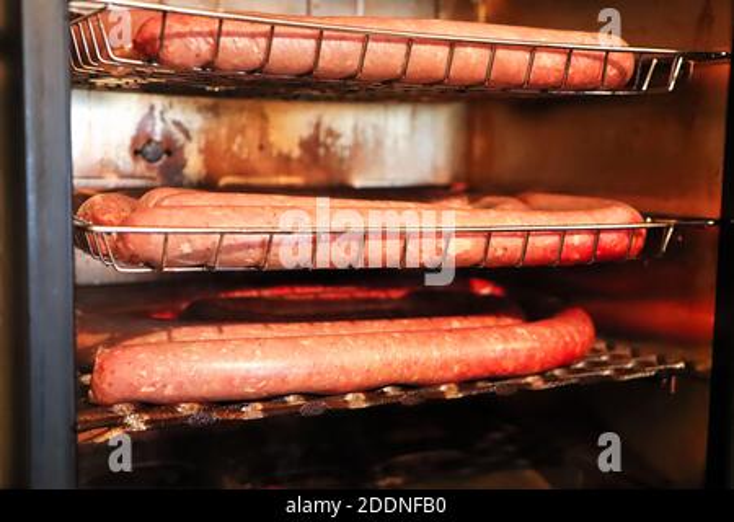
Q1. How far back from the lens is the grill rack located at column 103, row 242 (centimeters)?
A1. 70.2

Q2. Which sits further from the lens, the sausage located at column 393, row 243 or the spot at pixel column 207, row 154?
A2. spot at pixel column 207, row 154

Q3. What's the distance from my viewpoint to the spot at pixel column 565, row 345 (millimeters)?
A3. 822

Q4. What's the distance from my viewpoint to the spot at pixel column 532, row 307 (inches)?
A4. 37.2

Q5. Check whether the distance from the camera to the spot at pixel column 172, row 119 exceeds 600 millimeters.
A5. Yes.

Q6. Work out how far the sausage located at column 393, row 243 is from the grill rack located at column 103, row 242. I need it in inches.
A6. 7.0

